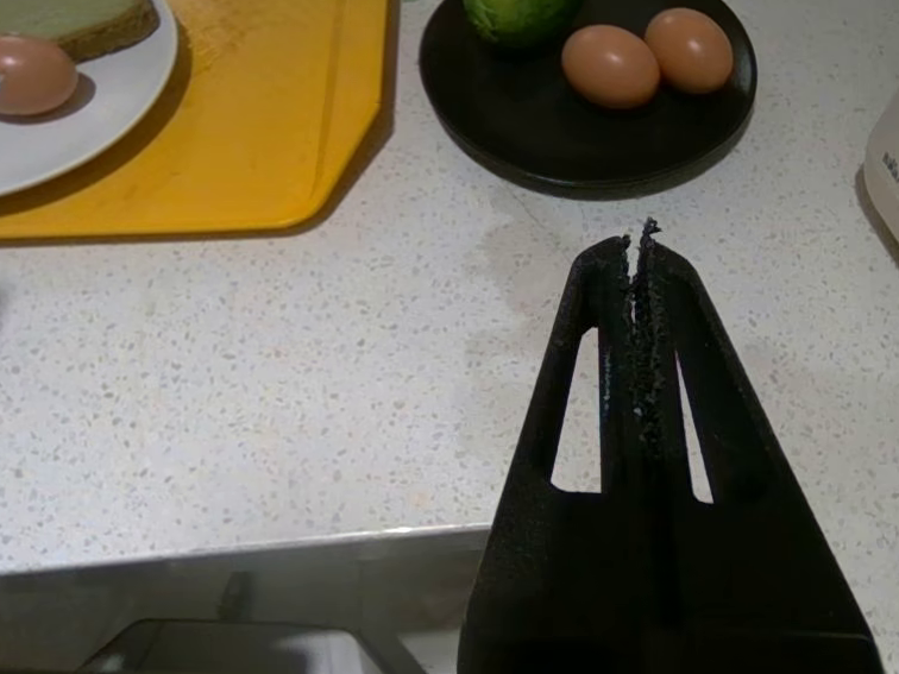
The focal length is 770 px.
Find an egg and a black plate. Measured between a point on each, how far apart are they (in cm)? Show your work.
Egg: at (608, 57), depth ≈ 42.8 cm
Black plate: at (577, 150), depth ≈ 43.8 cm
Difference across the image ≈ 5.3 cm
Depth difference = 43.8 - 42.8 = 1.0 cm
Total distance = sqrt(difference across the image^2 + depth difference^2) = sqrt(5.3^2 + 1.0^2) = 5.4 cm
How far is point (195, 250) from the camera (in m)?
0.401
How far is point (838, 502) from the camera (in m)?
0.353
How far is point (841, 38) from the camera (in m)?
0.508
